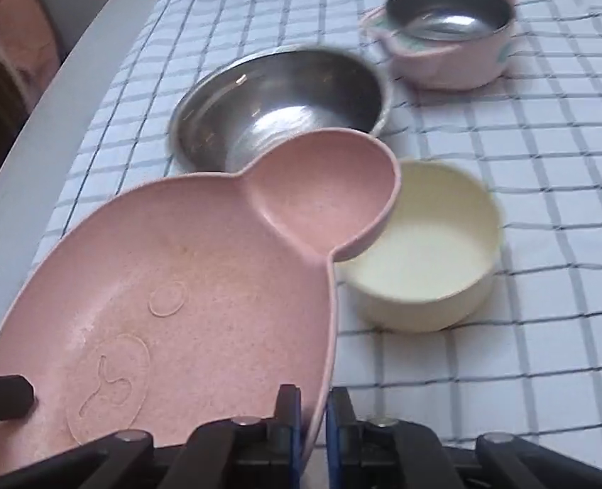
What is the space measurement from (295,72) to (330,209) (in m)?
0.327

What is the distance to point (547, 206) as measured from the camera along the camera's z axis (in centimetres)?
37.4

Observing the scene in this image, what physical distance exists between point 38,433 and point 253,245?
11.7 cm

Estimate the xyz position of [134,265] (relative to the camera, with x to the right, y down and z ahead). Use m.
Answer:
(-0.071, 0.009, 0.216)

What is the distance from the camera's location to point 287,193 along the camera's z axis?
0.200 m

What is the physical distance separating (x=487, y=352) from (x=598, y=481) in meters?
0.262

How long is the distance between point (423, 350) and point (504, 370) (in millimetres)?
54

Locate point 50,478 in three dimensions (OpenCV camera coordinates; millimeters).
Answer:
(-40, 37, 72)

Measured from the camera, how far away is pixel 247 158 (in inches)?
18.54

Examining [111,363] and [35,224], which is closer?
[111,363]

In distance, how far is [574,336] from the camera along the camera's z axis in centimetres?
30.7

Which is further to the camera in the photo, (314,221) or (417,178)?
(417,178)

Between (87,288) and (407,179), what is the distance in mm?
224

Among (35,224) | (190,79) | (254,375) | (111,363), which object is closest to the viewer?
(254,375)

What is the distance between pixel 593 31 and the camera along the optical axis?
0.501 meters

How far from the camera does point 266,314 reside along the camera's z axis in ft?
0.603

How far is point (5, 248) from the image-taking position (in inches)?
18.56

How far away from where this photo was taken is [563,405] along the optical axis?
0.928ft

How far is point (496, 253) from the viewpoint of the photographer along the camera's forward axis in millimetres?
291

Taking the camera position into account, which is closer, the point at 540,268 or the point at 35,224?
the point at 540,268

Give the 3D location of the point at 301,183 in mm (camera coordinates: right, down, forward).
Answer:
(0, -23, 199)

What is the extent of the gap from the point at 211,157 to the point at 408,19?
0.239 meters

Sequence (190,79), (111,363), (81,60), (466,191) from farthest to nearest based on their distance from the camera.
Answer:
(81,60), (190,79), (466,191), (111,363)
